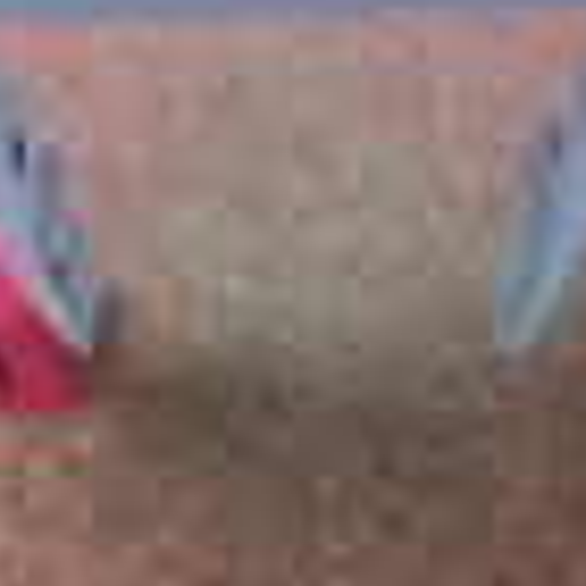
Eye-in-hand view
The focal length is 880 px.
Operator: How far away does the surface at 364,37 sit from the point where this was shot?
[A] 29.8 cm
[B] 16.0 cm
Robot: [A] 29.8 cm
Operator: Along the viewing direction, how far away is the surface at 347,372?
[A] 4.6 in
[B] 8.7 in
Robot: [B] 8.7 in
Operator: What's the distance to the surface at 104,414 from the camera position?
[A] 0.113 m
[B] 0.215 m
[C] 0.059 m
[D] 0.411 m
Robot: [B] 0.215 m
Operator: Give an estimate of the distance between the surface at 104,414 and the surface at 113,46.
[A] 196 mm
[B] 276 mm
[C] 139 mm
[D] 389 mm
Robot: [C] 139 mm
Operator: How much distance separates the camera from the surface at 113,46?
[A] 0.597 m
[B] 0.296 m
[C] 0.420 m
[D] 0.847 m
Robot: [B] 0.296 m
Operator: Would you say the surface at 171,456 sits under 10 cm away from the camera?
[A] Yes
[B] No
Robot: [B] No
